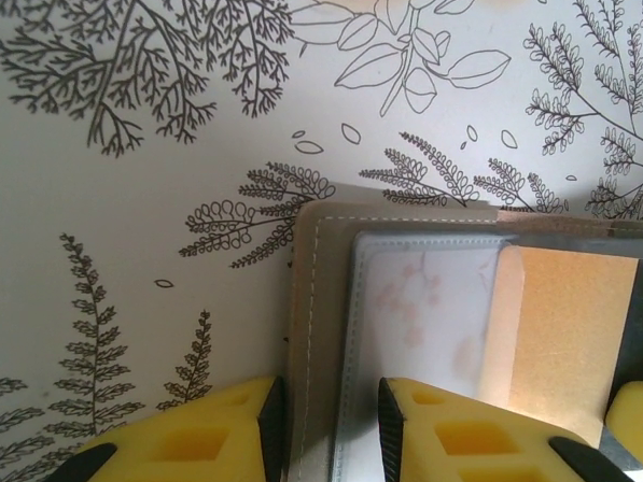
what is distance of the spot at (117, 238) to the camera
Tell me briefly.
The distance from the camera to the spot at (117, 238) is 7.5 cm.
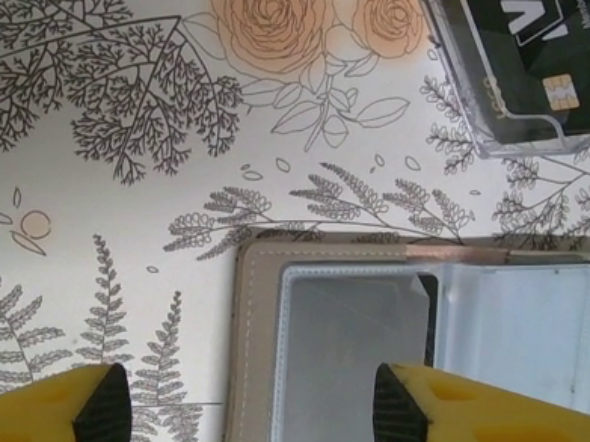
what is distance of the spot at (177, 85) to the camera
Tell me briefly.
The distance from the camera to the spot at (177, 85) is 15.9 cm.
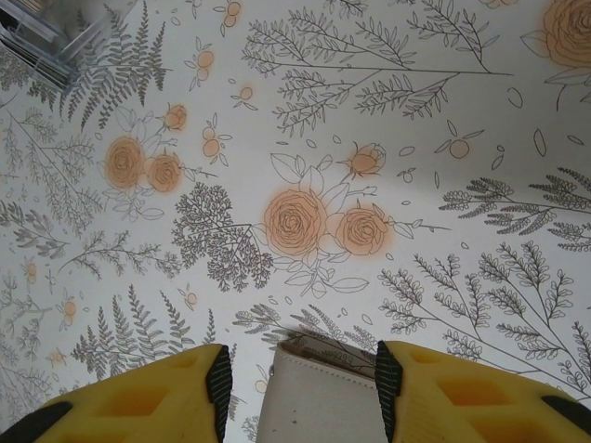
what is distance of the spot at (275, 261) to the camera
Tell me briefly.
The distance from the camera to the spot at (275, 261) is 22.2 cm.
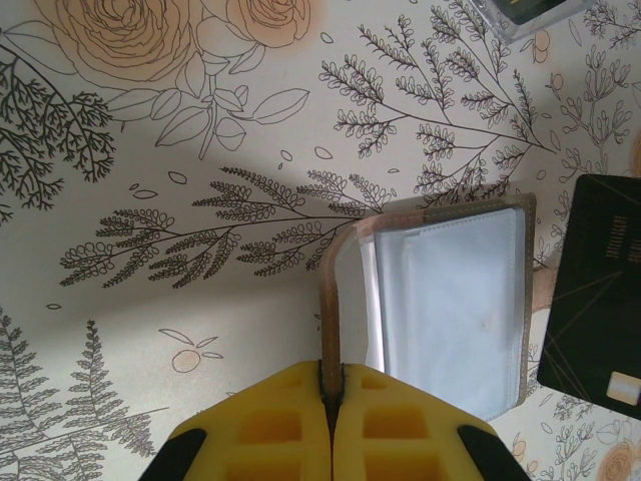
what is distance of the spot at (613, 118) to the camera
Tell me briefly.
The distance from the camera to the spot at (613, 118) is 19.6 cm.
